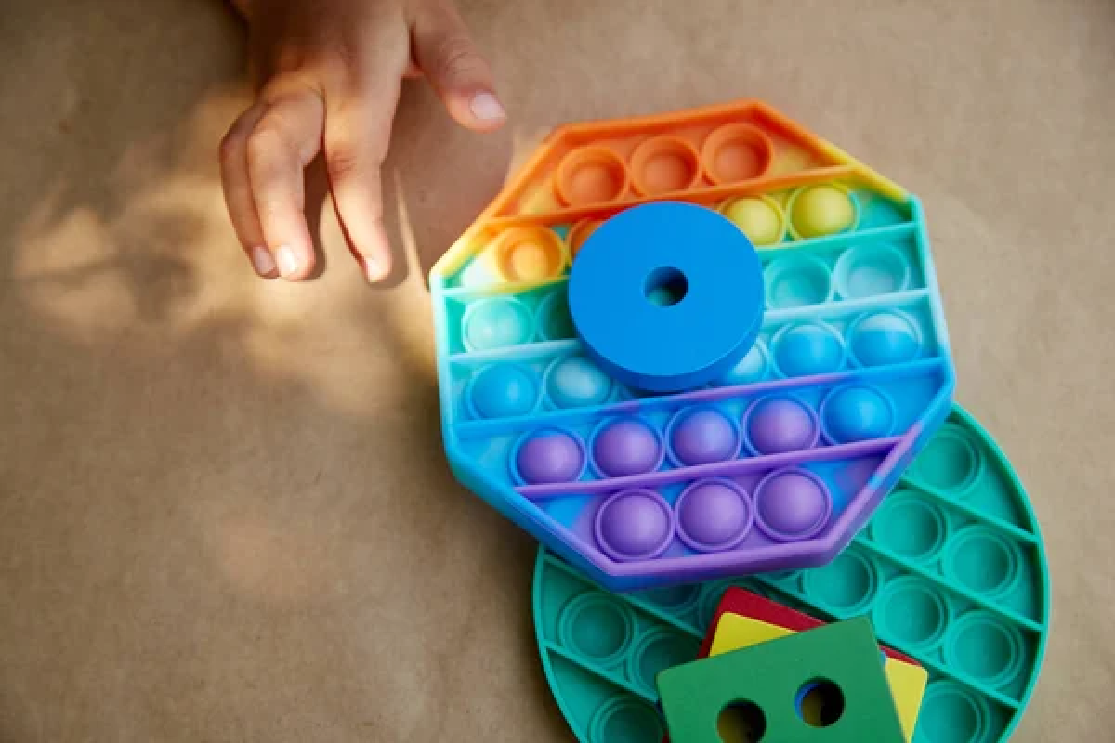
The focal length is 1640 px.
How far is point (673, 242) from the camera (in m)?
0.396
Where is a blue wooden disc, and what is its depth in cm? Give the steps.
Location: (668, 296)
Edge pixels: (569, 301), (762, 292)
Apparent size = sqrt((762 - 569)^2 + (301 - 292)^2) = 193 px
Real size: about 4.6 cm
Distance from the camera = focal length * real size / apparent size = 1640 * 4.6 / 193 = 39.1 cm
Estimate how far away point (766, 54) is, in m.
0.475
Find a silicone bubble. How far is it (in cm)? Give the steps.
Location: (985, 649)
Edge pixels: (950, 628), (1021, 669)
Apparent size = sqrt((1021 - 950)^2 + (669 - 628)^2) = 82 px
Real size: about 2.0 cm
Distance from the camera = focal length * real size / apparent size = 1640 * 2.0 / 82 = 40.0 cm
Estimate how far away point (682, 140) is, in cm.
42.1
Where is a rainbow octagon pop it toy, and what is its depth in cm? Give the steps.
Location: (692, 348)
Edge pixels: (439, 385), (937, 307)
Apparent size = sqrt((937 - 439)^2 + (385 - 307)^2) = 504 px
Real size: about 12.1 cm
Distance from the camera = focal length * real size / apparent size = 1640 * 12.1 / 504 = 39.4 cm
